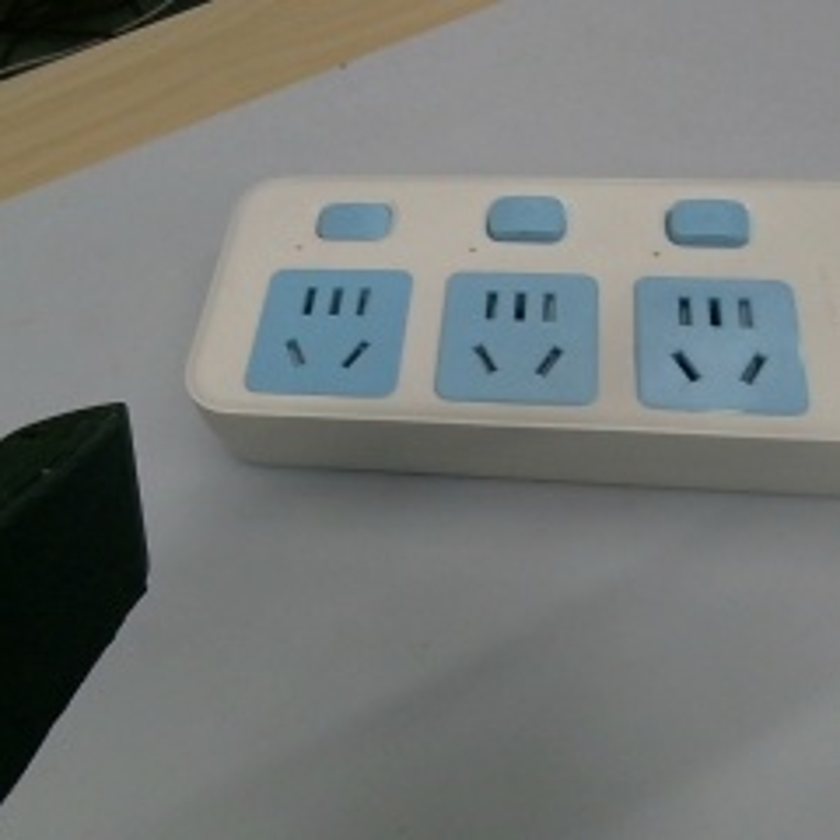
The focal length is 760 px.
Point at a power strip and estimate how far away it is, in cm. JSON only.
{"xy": [673, 334], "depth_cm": 16.2}
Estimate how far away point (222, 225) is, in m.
0.229
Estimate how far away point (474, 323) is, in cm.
16.7
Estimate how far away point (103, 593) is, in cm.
8.1
